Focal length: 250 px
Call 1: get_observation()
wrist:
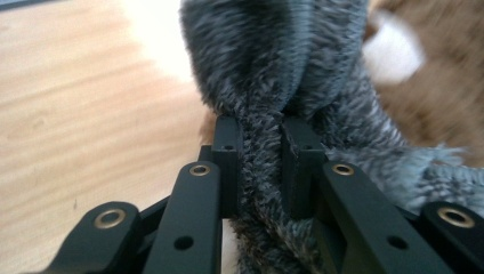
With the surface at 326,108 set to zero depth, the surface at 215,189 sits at -1.5 inches.
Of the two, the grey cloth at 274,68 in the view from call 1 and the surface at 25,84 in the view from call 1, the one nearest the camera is the grey cloth at 274,68 in the view from call 1.
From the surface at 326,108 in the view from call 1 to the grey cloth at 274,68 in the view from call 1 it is 1.2 inches.
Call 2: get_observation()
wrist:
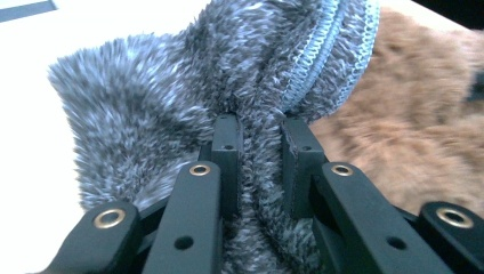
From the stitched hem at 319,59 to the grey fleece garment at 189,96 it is 2.3 inches.
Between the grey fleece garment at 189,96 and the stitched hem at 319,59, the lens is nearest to the stitched hem.
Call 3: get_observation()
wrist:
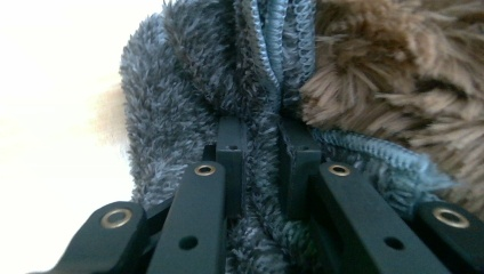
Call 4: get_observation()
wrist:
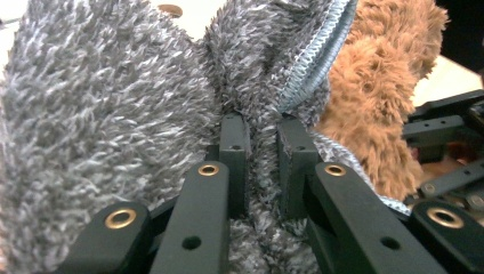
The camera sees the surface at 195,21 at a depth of 14.2 inches.
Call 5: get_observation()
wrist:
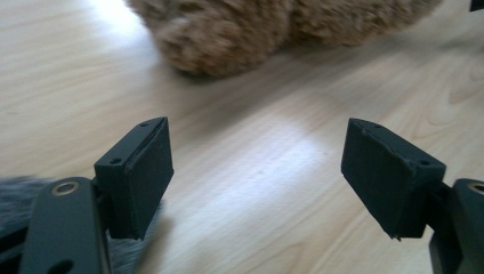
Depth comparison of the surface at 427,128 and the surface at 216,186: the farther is the surface at 427,128.
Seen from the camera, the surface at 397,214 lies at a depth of 3.0 inches.
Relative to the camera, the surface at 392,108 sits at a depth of 9.0 inches.
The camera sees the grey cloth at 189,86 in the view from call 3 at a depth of 4.4 inches.
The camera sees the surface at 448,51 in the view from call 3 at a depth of 2.6 inches.
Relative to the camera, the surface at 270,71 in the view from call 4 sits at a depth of 4.1 inches.
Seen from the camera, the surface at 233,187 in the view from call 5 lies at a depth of 6.8 inches.
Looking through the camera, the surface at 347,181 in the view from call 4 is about 2.8 inches away.
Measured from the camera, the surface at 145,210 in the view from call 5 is 3.2 inches away.
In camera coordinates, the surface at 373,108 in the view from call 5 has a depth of 8.9 inches.
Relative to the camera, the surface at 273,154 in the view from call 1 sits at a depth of 3.8 inches.
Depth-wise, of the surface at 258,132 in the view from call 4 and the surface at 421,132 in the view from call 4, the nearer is the surface at 258,132 in the view from call 4.
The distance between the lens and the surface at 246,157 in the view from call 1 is 3.9 inches.
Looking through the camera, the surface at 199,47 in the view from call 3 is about 3.9 inches away.
